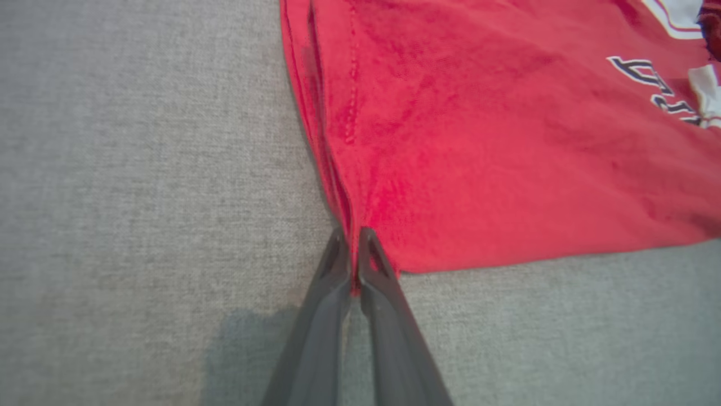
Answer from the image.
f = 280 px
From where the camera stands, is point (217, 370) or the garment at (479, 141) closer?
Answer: point (217, 370)
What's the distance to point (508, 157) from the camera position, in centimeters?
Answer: 12.6
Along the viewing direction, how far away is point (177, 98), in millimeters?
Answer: 101
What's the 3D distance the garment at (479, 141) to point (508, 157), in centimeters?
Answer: 1.6
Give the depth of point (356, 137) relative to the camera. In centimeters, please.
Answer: 11.1
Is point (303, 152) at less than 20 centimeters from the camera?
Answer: yes
